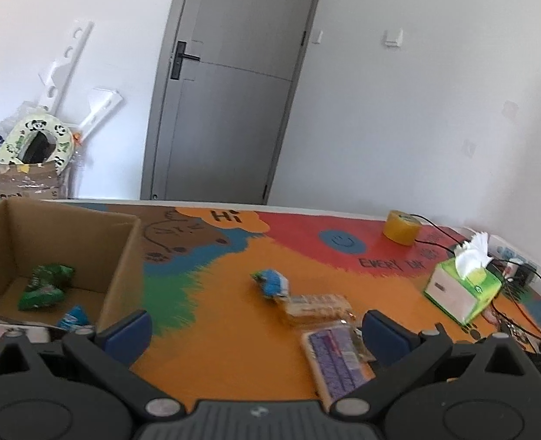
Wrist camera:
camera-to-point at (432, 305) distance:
0.467 m
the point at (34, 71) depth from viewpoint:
1.320 m
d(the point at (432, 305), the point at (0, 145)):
1.850 m
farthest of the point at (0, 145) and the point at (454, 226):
the point at (0, 145)
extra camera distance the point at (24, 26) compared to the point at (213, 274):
0.752 m
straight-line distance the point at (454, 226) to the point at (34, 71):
2.149 m
